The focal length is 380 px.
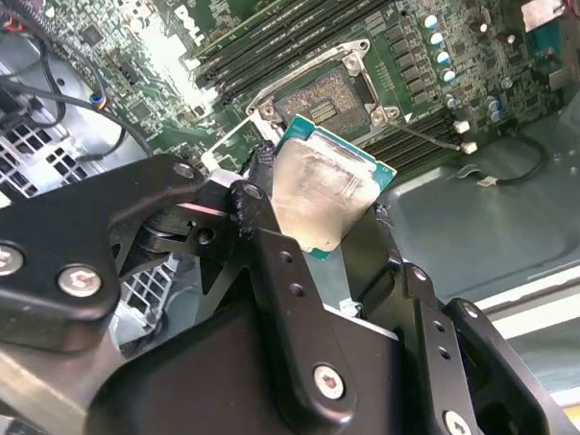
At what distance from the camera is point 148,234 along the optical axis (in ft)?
0.320

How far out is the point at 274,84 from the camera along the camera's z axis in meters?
0.281

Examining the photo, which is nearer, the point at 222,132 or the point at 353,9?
the point at 353,9

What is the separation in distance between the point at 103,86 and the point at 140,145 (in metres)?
0.049

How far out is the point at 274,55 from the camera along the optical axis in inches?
10.58

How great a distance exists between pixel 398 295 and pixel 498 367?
1.19 inches

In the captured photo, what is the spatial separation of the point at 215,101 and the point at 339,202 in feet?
0.582

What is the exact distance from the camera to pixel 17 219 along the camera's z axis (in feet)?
0.211

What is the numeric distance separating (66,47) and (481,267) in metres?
0.317

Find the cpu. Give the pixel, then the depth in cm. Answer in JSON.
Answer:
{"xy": [334, 168], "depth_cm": 14.1}

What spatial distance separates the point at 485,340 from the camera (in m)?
0.101

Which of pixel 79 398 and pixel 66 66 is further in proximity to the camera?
pixel 66 66

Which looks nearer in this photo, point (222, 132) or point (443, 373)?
point (443, 373)

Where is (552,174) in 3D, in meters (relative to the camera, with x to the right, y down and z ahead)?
(0.175, -0.029, 0.252)

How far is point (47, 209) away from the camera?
69mm

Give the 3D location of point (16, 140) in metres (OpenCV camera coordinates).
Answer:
(-0.205, -0.058, 0.284)

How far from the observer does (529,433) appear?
0.265ft

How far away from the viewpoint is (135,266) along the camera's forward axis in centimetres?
9.4
